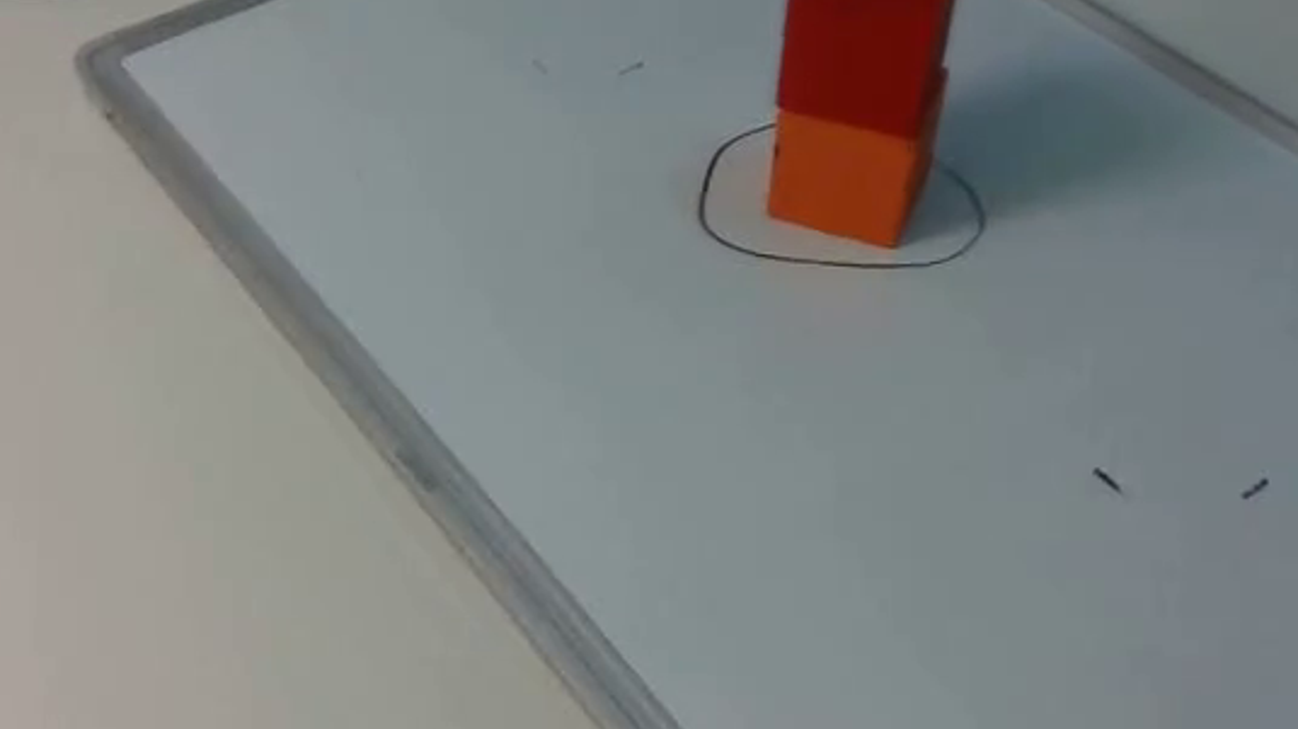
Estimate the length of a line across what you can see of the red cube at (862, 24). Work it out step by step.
Actual span ≈ 5.3 cm
Opposite edges: (789, 9), (945, 42)
Apparent span = √((945 - 789)² + (42 - 9)²) = 159 px
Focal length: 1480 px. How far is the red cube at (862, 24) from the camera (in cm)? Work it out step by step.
Distance = focal length · actual span / apparent span = 1480 · 5.3 / 159 = 49.3 cm
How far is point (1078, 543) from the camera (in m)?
0.471
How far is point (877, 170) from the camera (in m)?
0.537
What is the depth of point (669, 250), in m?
0.566
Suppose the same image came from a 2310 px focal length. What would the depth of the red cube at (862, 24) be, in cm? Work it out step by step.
Distance = focal length · actual span / apparent span = 2310 · 5.3 / 159 = 77.0 cm
